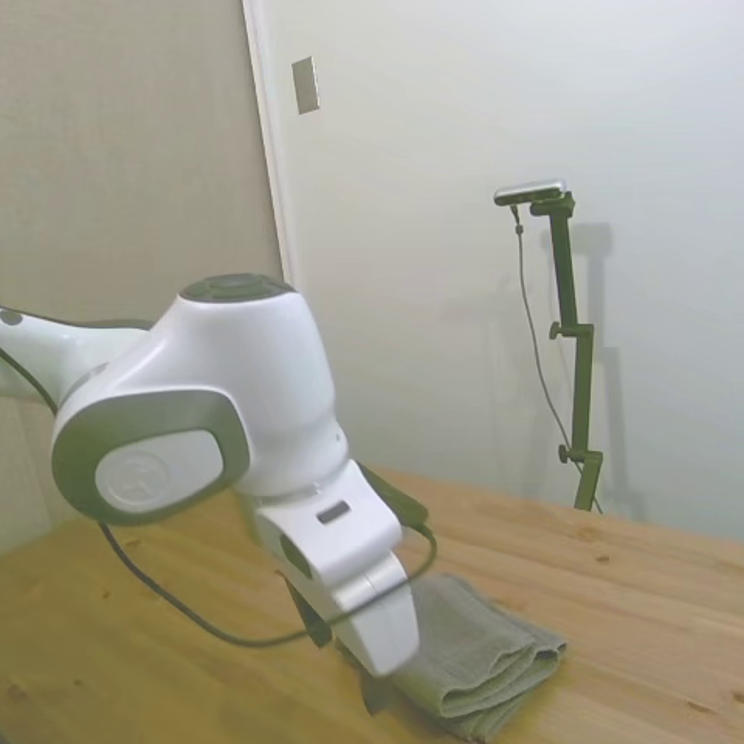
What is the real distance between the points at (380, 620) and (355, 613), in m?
0.02
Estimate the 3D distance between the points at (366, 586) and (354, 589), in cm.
0.9
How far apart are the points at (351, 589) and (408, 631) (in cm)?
5.9
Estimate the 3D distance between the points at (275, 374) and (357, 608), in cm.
15.4
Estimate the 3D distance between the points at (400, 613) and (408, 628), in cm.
1.5
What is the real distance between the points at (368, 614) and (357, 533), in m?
0.05
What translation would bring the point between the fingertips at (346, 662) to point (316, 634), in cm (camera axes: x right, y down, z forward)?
-2.6, -1.1, 2.9
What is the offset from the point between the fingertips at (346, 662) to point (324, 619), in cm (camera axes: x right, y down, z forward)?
-1.9, -2.5, 3.0
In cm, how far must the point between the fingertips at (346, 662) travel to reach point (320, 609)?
4.9
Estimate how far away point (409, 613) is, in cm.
40.0
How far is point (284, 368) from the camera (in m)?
0.37
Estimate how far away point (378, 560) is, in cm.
38.9
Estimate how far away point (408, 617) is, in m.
0.40
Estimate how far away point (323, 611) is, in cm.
55.0
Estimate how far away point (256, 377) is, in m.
0.36
